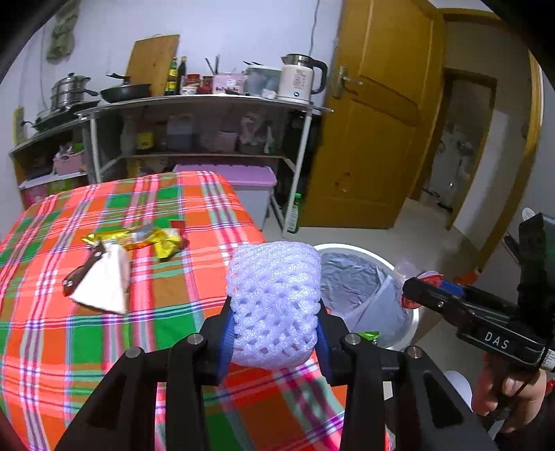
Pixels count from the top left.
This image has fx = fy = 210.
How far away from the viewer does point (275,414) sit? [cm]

Its depth is about 13.4 centimeters.

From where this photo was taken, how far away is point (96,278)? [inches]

Around 6.8 inches.

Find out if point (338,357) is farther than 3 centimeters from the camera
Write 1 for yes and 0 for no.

1

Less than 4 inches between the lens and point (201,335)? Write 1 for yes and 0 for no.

1

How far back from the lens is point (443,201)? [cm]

The camera is 250.4 centimeters from point (443,201).

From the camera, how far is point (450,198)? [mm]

Close to 2505 millimeters.

